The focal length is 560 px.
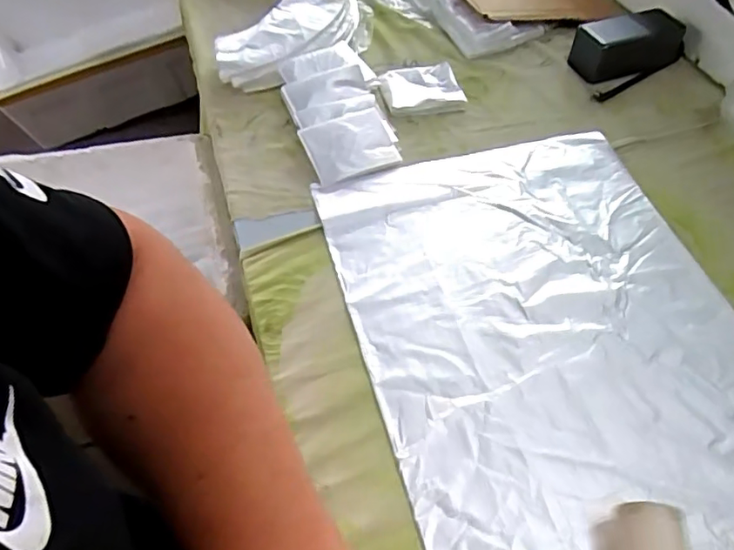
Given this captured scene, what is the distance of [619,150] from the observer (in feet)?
1.831

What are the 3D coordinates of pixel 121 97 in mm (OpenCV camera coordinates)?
(-600, -437, 1405)

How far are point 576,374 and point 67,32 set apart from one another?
165.0 cm

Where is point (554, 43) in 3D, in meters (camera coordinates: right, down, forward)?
(0.238, -0.294, 0.679)

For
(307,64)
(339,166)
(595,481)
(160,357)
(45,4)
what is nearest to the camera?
(160,357)

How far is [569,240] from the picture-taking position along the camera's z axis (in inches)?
19.29

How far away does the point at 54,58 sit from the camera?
1546mm

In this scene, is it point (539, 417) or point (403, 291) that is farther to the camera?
point (403, 291)

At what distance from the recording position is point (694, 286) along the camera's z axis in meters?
0.456

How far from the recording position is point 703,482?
14.35 inches

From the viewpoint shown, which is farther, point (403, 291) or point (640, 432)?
point (403, 291)

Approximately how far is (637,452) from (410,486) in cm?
15.9

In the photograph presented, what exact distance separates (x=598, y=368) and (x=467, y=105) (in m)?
0.326

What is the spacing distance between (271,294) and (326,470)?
0.495ft

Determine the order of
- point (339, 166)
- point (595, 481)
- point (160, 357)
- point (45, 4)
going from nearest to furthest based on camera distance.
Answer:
point (160, 357)
point (595, 481)
point (339, 166)
point (45, 4)

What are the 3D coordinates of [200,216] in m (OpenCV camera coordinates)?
(-0.193, -0.069, 0.667)

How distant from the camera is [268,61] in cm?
61.8

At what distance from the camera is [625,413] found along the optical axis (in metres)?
0.392

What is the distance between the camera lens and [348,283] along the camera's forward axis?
46.6cm

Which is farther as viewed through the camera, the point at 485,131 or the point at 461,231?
the point at 485,131

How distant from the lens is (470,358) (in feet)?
1.384

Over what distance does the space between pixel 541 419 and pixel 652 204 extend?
261mm

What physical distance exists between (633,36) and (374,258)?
1.380ft
